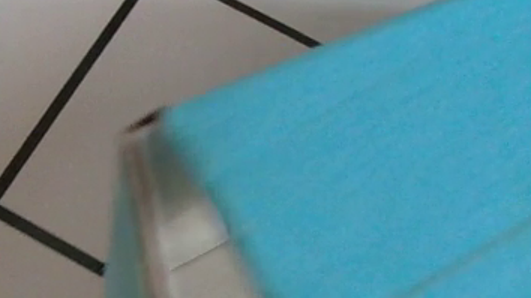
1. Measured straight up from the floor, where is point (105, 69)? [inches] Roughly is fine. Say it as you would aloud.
zero inches
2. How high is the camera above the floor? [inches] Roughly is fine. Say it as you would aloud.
seven inches
